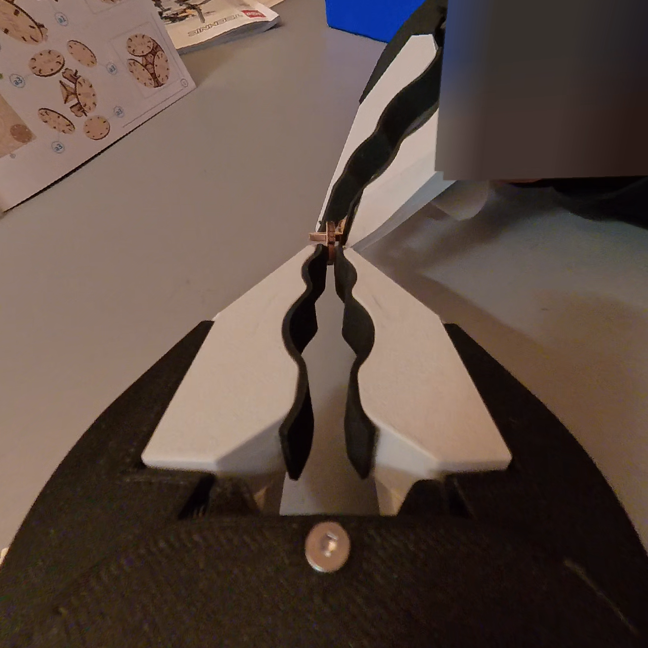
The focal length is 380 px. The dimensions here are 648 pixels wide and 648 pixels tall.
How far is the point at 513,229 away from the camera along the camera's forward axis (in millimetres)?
236

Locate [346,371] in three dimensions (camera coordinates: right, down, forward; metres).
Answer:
(0.011, 0.022, 0.190)

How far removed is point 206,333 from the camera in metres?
0.093

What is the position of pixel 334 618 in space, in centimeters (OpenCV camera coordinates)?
(0.1, 3.3, 4.8)

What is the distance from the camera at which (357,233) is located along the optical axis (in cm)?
15.1

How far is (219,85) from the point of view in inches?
12.58

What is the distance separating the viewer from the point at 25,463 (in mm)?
172

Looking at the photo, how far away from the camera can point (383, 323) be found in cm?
9.5

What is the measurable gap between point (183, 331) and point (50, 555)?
0.498 ft

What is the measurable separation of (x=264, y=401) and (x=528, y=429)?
0.049 meters

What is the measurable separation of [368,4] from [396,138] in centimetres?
28.2

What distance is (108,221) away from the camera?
240mm

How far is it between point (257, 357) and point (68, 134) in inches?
10.62

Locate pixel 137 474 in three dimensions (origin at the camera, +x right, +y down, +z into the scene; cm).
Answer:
(-3.0, 2.4, 6.6)

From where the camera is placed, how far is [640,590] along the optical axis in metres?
0.052

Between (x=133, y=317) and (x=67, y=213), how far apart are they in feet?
0.328

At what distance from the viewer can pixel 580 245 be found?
8.99 inches

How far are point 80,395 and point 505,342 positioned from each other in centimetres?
20.8
